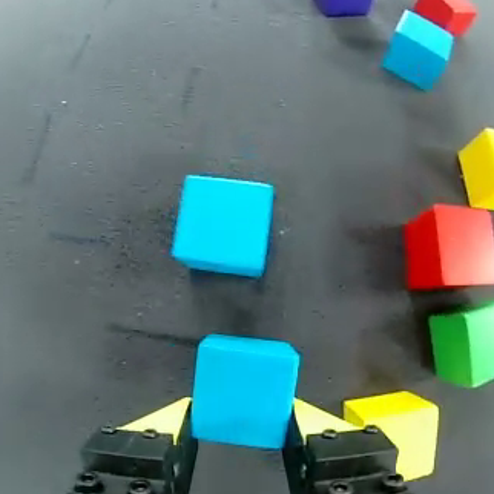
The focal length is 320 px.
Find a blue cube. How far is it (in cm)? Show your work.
Location: (246, 376)
Edges: (193, 384), (293, 398)
Span in pixels = sqrt((293 - 193)**2 + (398 - 384)**2) = 101 px
True span ~ 3.1 cm
Distance = focal length * true span / span in pixels = 320 * 3.1 / 101 = 9.8 cm
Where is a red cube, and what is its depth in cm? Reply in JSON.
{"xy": [450, 246], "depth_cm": 10.3}
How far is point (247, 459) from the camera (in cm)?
13.0
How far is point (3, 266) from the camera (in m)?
0.145
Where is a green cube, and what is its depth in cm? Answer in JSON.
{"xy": [474, 341], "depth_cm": 9.9}
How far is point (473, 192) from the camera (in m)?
0.128
